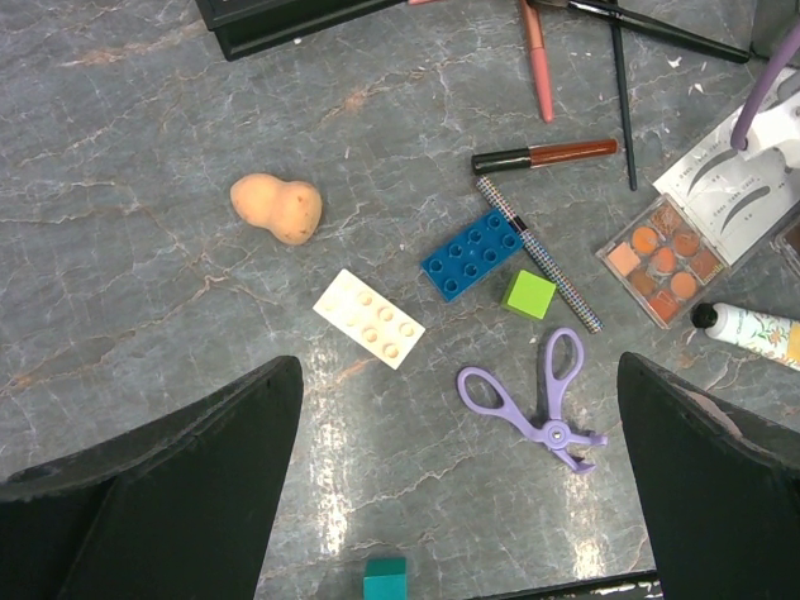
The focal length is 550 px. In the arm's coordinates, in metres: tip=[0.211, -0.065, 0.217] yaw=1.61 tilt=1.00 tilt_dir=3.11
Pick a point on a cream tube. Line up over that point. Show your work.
Cream tube: pixel (780, 341)
Where the gripper would land: (429, 363)
Error right in the picture ≈ 0.238 m
Error up in the picture ≈ 0.011 m
Picture right, in the arm's axes = (cos(yaw), sin(yaw)) = (cos(1.61), sin(1.61)) = (-0.039, 0.999)
Picture up, in the arm's axes = (-sin(yaw), cos(yaw)) = (-0.999, -0.039)
Move = error right × picture right + error up × picture up = 0.238 × (-0.039, 0.999) + 0.011 × (-0.999, -0.039) = (-0.020, 0.237) m
Target = tip + move = (0.211, -0.065) + (-0.020, 0.237) = (0.191, 0.172) m
Distance to move = √((-0.020)² + 0.237²) = 0.238 m
Lined up before moving (within 0.02 m)? 0.238 ≥ 0.02, so no
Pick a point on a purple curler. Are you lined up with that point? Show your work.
Purple curler: pixel (556, 434)
Where the gripper would land: (429, 363)
Error right in the picture ≈ 0.079 m
Error up in the picture ≈ -0.046 m
Picture right, in the arm's axes = (cos(yaw), sin(yaw)) = (cos(1.61), sin(1.61)) = (-0.039, 0.999)
Picture up, in the arm's axes = (-sin(yaw), cos(yaw)) = (-0.999, -0.039)
Move = error right × picture right + error up × picture up = 0.079 × (-0.039, 0.999) + (-0.046) × (-0.999, -0.039) = (0.043, 0.081) m
Target = tip + move = (0.211, -0.065) + (0.043, 0.081) = (0.254, 0.016) m
Distance to move = √(0.043² + 0.081²) = 0.092 m
Lined up (within 0.02 m)? 0.092 ≥ 0.02, so no
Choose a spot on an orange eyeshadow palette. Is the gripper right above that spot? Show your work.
Orange eyeshadow palette: pixel (665, 261)
Where the gripper would land: (429, 363)
Error right in the picture ≈ 0.161 m
Error up in the picture ≈ 0.067 m
Picture right, in the arm's axes = (cos(yaw), sin(yaw)) = (cos(1.61), sin(1.61)) = (-0.039, 0.999)
Picture up, in the arm's axes = (-sin(yaw), cos(yaw)) = (-0.999, -0.039)
Move = error right × picture right + error up × picture up = 0.161 × (-0.039, 0.999) + 0.067 × (-0.999, -0.039) = (-0.073, 0.158) m
Target = tip + move = (0.211, -0.065) + (-0.073, 0.158) = (0.138, 0.093) m
Distance to move = √((-0.073)² + 0.158²) = 0.174 m
Lined up (within 0.02 m)? 0.174 ≥ 0.02, so no
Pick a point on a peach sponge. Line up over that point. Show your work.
Peach sponge: pixel (276, 208)
Where the gripper would land: (429, 363)
Error right in the picture ≈ -0.091 m
Error up in the picture ≈ 0.091 m
Picture right, in the arm's axes = (cos(yaw), sin(yaw)) = (cos(1.61), sin(1.61)) = (-0.039, 0.999)
Picture up, in the arm's axes = (-sin(yaw), cos(yaw)) = (-0.999, -0.039)
Move = error right × picture right + error up × picture up = -0.091 × (-0.039, 0.999) + 0.091 × (-0.999, -0.039) = (-0.087, -0.094) m
Target = tip + move = (0.211, -0.065) + (-0.087, -0.094) = (0.124, -0.159) m
Distance to move = √((-0.087)² + (-0.094)²) = 0.128 m
Lined up before moving (within 0.02 m)? 0.128 ≥ 0.02, so no
